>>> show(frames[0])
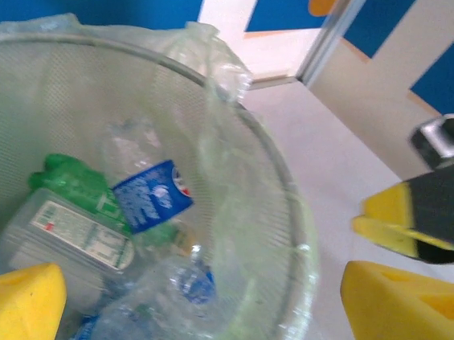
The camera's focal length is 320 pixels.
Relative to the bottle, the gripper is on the right.
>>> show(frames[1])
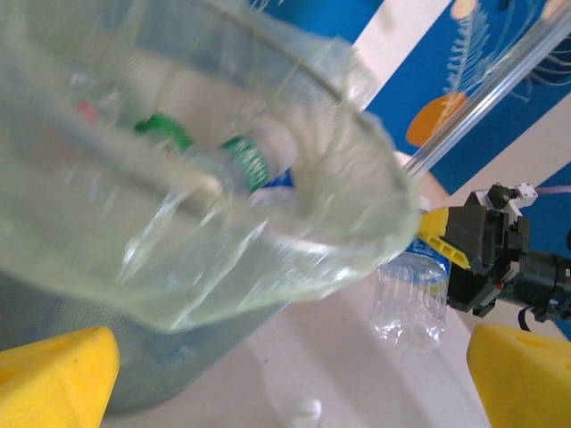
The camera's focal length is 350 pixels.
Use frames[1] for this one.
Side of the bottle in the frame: right.
